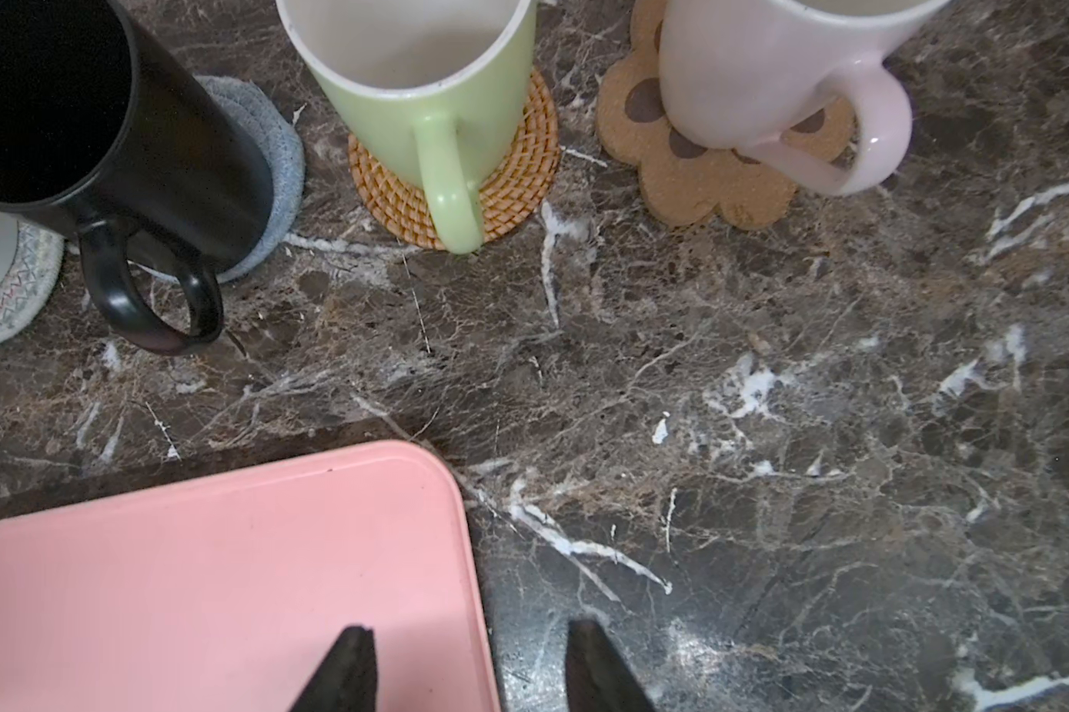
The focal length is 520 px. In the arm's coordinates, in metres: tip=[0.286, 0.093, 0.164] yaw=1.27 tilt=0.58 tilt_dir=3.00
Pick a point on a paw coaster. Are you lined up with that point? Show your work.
Paw coaster: pixel (693, 178)
Spot straight below the gripper: (505, 508)
Error right in the image ≈ 0.090 m
Error up in the image ≈ 0.147 m
Image right, in the arm's axes = (cos(yaw), sin(yaw)) = (cos(1.27), sin(1.27)) = (0.296, 0.955)
Image up, in the arm's axes = (-sin(yaw), cos(yaw)) = (-0.955, 0.296)
Move = error right × image right + error up × image up = 0.090 × (0.296, 0.955) + 0.147 × (-0.955, 0.296) = (-0.114, 0.129) m
New position = tip + move = (0.286, 0.093) + (-0.114, 0.129) = (0.172, 0.222) m
Distance to move = √((-0.114)² + 0.129²) = 0.172 m
Lined up (within 0.02 m)? 0.172 ≥ 0.02, so no
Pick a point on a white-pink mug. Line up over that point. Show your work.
White-pink mug: pixel (772, 19)
Spot straight below the gripper: (505, 508)
Error right in the image ≈ 0.082 m
Error up in the image ≈ 0.149 m
Image right, in the arm's axes = (cos(yaw), sin(yaw)) = (cos(1.27), sin(1.27)) = (0.296, 0.955)
Image up, in the arm's axes = (-sin(yaw), cos(yaw)) = (-0.955, 0.296)
Move = error right × image right + error up × image up = 0.082 × (0.296, 0.955) + 0.149 × (-0.955, 0.296) = (-0.118, 0.122) m
New position = tip + move = (0.286, 0.093) + (-0.118, 0.122) = (0.168, 0.215) m
Distance to move = √((-0.118)² + 0.122²) = 0.170 m
Lined up already (within 0.02 m)? 0.170 ≥ 0.02, so no
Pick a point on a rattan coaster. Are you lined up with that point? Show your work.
Rattan coaster: pixel (526, 162)
Spot straight below the gripper: (505, 508)
Error right in the image ≈ 0.011 m
Error up in the image ≈ 0.157 m
Image right, in the arm's axes = (cos(yaw), sin(yaw)) = (cos(1.27), sin(1.27)) = (0.296, 0.955)
Image up, in the arm's axes = (-sin(yaw), cos(yaw)) = (-0.955, 0.296)
Move = error right × image right + error up × image up = 0.011 × (0.296, 0.955) + 0.157 × (-0.955, 0.296) = (-0.147, 0.057) m
New position = tip + move = (0.286, 0.093) + (-0.147, 0.057) = (0.139, 0.150) m
Distance to move = √((-0.147)² + 0.057²) = 0.158 m
Lined up (within 0.02 m)? 0.158 ≥ 0.02, so no
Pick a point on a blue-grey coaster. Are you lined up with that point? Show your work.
Blue-grey coaster: pixel (278, 154)
Spot straight below the gripper: (505, 508)
Error right in the image ≈ -0.115 m
Error up in the image ≈ 0.165 m
Image right, in the arm's axes = (cos(yaw), sin(yaw)) = (cos(1.27), sin(1.27)) = (0.296, 0.955)
Image up, in the arm's axes = (-sin(yaw), cos(yaw)) = (-0.955, 0.296)
Move = error right × image right + error up × image up = -0.115 × (0.296, 0.955) + 0.165 × (-0.955, 0.296) = (-0.192, -0.061) m
New position = tip + move = (0.286, 0.093) + (-0.192, -0.061) = (0.094, 0.032) m
Distance to move = √((-0.192)² + (-0.061)²) = 0.201 m
Lined up (within 0.02 m)? 0.201 ≥ 0.02, so no
